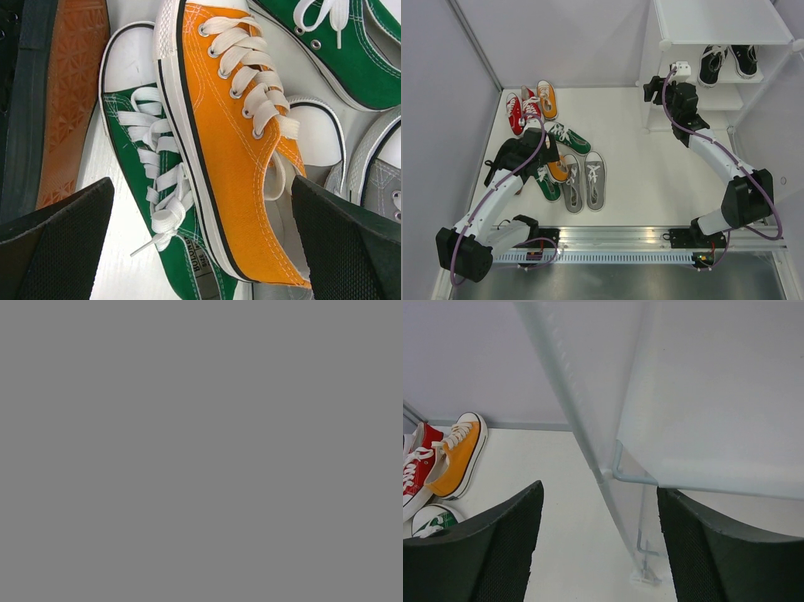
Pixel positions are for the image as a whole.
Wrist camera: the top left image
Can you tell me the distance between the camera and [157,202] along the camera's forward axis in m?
0.23

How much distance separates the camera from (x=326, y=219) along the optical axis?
10.4cm

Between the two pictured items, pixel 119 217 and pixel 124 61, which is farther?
pixel 119 217

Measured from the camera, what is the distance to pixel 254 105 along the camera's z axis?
20.0cm

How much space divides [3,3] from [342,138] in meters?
0.29

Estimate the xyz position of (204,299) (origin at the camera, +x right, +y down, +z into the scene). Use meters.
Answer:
(0.003, 0.117, 0.237)

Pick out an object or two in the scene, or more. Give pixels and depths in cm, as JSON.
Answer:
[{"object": "green shoe", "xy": [157, 182], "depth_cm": 22.7}]

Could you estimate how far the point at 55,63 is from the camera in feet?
0.65

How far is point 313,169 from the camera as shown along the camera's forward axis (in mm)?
245

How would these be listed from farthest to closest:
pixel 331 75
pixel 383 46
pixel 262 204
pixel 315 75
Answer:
1. pixel 315 75
2. pixel 331 75
3. pixel 383 46
4. pixel 262 204

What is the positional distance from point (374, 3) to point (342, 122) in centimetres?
10.6

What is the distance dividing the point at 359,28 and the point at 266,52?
0.07 m

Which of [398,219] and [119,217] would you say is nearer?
[398,219]

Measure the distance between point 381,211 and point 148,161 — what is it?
196mm

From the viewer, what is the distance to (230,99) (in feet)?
0.69

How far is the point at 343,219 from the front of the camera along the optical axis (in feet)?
0.30

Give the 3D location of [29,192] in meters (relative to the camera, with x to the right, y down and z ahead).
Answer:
(-0.123, 0.030, 0.219)

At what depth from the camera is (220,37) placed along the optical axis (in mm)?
213
